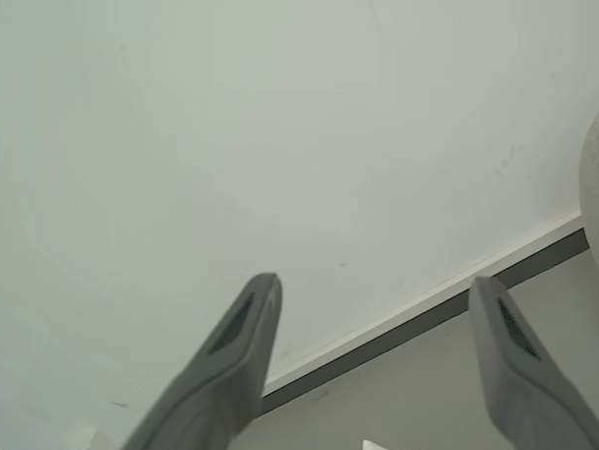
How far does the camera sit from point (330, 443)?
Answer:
About 76.2cm.
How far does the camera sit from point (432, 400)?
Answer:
About 68.2cm.
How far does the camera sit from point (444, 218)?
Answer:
About 68.6cm.
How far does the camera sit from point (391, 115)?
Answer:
About 62.2cm.
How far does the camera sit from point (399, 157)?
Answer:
About 64.8cm.
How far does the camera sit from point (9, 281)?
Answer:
About 83.2cm.
